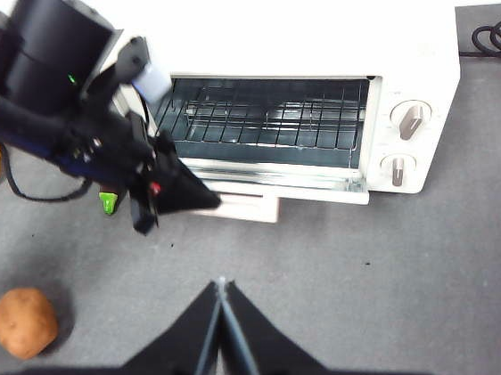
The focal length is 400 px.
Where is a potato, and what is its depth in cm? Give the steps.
Position in the image: (26, 321)
Endpoints: (2, 294), (46, 348)
Apparent span = √((46 − 2)² + (348 − 294)²) = 70 px
Physical span ≈ 8.3 cm
Depth = focal length × physical span / apparent span = 400 × 8.3 / 70 = 47.4 cm
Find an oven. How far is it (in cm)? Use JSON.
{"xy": [307, 36], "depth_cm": 41.1}
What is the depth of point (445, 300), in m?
0.443
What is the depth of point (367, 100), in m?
0.395
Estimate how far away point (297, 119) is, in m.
0.565
